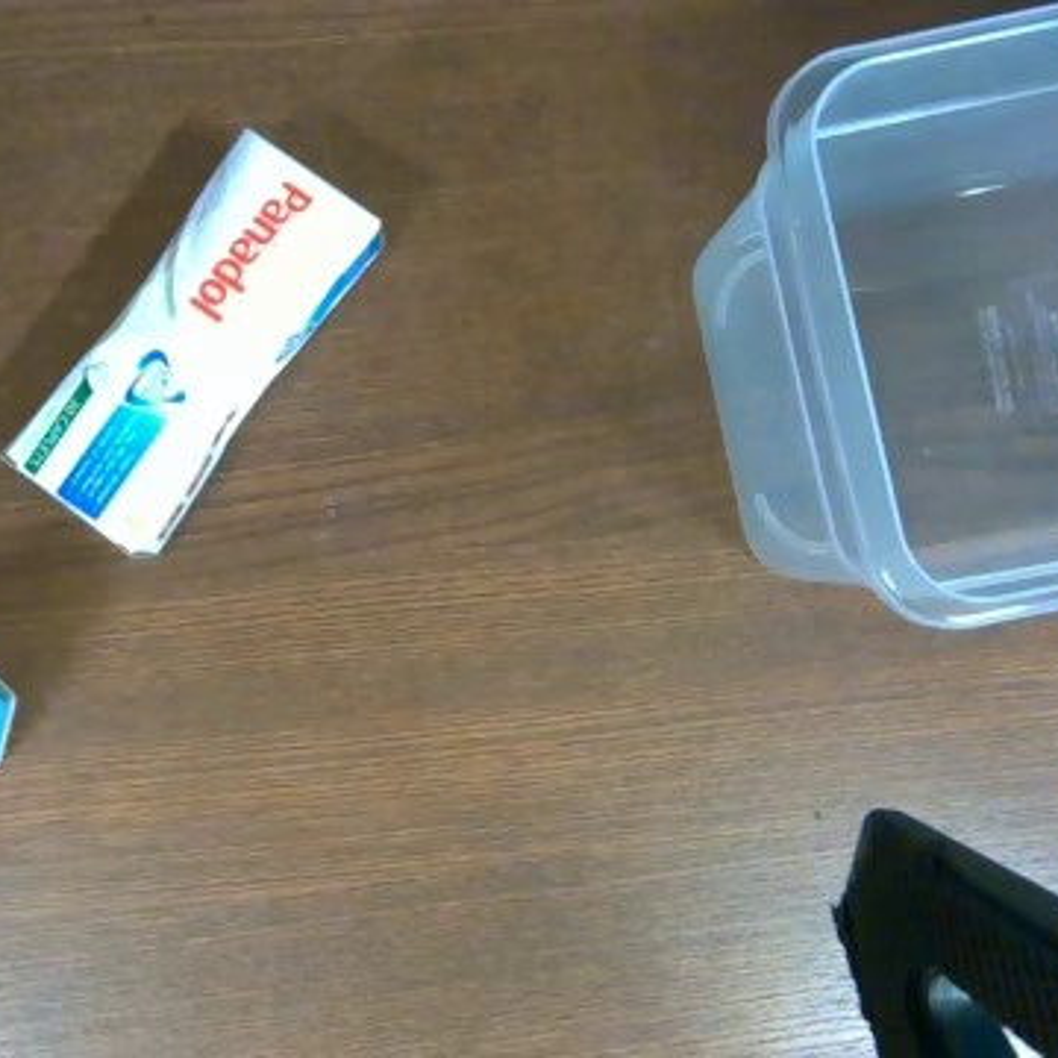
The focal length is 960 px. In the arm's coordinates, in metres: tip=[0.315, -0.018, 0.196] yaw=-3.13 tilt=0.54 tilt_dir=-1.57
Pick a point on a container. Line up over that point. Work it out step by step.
Container: pixel (1015, 274)
Spot straight below the gripper: (387, 691)
Offset right in the picture ≈ 0.206 m
Offset up in the picture ≈ 0.137 m
Picture right, in the arm's axes = (cos(yaw), sin(yaw)) = (cos(-3.13), sin(-3.13)) = (-1.000, -0.012)
Picture up, in the arm's axes = (-sin(yaw), cos(yaw)) = (0.012, -1.000)
Move = offset right × picture right + offset up × picture up = 0.206 × (-1.000, -0.012) + 0.137 × (0.012, -1.000) = (-0.204, -0.139) m
Target = tip + move = (0.315, -0.018) + (-0.204, -0.139) = (0.111, -0.157) m
Length of the move = √((-0.204)² + (-0.139)²) = 0.247 m
Lined up to begin with (within 0.02 m)? 0.247 ≥ 0.02, so no
